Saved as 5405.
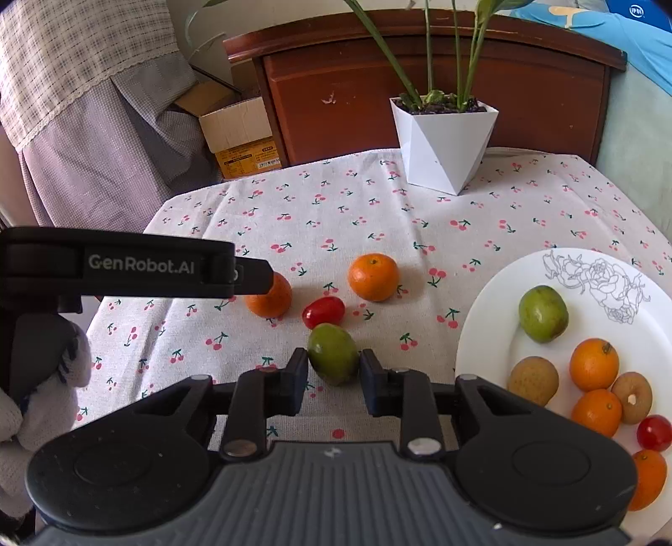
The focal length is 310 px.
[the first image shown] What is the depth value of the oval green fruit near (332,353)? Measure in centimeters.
approx. 14.5 cm
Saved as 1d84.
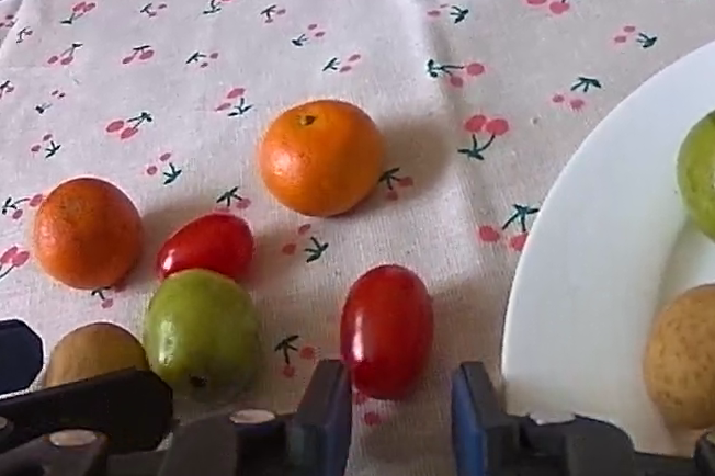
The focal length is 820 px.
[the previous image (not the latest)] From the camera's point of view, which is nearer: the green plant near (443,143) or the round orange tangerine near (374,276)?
the round orange tangerine
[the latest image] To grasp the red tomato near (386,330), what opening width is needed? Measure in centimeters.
approx. 2.0 cm
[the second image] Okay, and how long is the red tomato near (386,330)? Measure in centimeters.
approx. 3.0 cm
